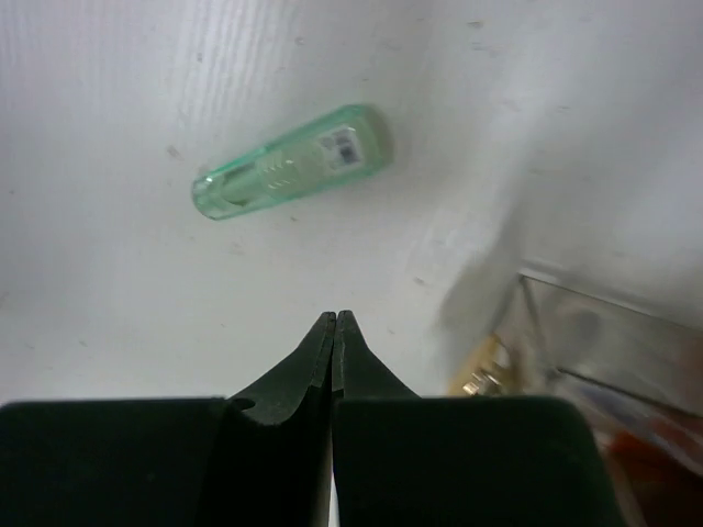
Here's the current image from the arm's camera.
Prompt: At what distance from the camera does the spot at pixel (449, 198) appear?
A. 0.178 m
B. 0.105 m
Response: A

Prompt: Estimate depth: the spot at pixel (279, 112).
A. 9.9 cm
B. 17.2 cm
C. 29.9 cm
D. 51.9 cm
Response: B

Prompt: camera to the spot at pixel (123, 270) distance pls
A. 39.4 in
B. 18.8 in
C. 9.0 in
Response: C

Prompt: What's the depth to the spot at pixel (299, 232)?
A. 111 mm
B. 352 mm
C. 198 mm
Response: C

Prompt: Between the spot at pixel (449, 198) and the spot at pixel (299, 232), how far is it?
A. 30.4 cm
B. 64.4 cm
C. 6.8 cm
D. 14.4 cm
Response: C

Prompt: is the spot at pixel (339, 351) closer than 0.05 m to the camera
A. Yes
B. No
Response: B

